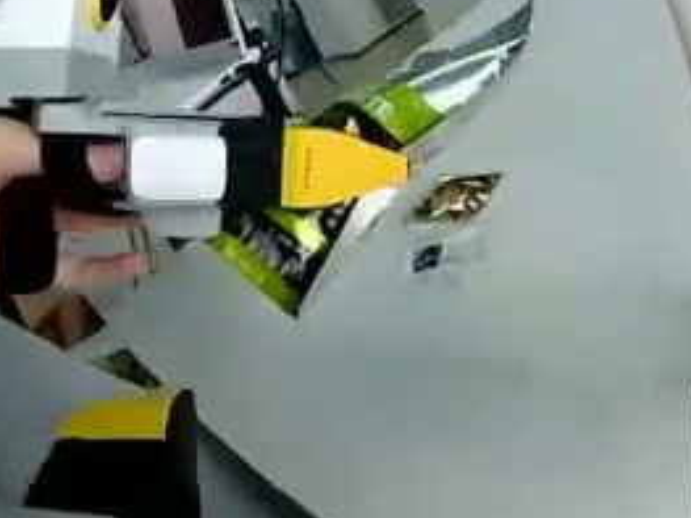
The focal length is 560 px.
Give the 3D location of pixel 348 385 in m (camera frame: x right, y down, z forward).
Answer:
(0.000, 0.080, 0.344)

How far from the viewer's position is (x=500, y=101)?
21.50 inches

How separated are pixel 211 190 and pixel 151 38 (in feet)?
2.61

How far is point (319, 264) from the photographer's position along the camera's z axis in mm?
203

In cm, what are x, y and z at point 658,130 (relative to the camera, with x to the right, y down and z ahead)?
(24.6, -9.5, 37.7)

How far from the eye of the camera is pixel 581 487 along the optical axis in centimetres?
21.8

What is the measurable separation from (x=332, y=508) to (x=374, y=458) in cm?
3.7

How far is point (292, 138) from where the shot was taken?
0.18m

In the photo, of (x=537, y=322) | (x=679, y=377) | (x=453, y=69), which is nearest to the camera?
(x=453, y=69)

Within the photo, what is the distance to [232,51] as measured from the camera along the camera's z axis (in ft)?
2.17

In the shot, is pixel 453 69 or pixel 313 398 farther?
pixel 313 398

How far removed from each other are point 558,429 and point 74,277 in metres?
0.23

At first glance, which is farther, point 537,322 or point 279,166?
point 537,322

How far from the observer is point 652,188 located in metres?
0.34

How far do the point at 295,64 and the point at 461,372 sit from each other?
152.67 inches

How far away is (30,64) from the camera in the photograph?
0.521 ft

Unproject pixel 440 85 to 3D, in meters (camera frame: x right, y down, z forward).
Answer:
(0.035, -0.064, 0.196)

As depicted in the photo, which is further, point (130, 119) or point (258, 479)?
point (258, 479)

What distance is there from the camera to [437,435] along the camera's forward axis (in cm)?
28.3

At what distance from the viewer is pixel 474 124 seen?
0.53m

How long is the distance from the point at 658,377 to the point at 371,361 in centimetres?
17.5

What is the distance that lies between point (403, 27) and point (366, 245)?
3.53m

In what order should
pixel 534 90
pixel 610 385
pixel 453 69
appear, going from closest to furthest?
pixel 453 69 → pixel 610 385 → pixel 534 90
